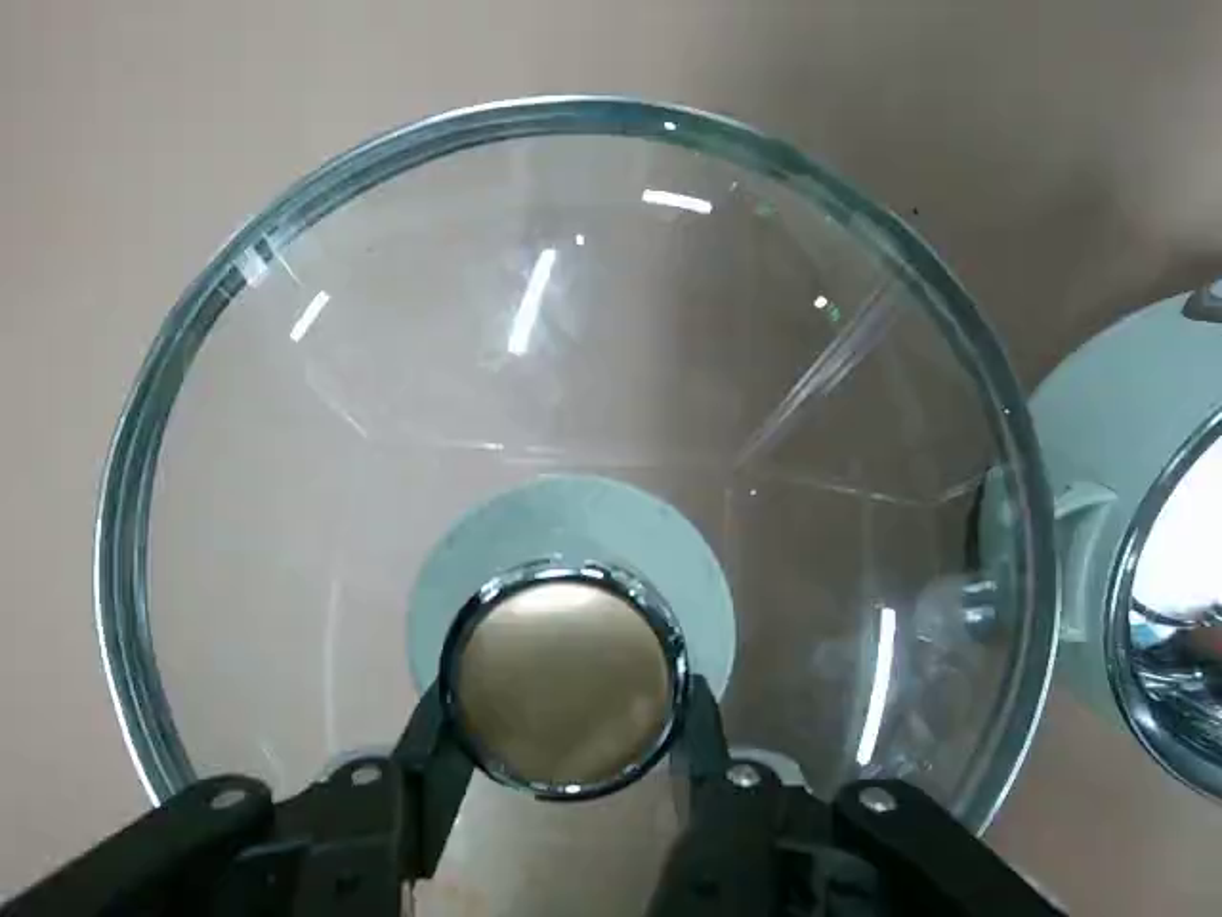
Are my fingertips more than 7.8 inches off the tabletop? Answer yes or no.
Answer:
Yes
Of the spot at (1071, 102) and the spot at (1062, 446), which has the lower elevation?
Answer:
The spot at (1071, 102)
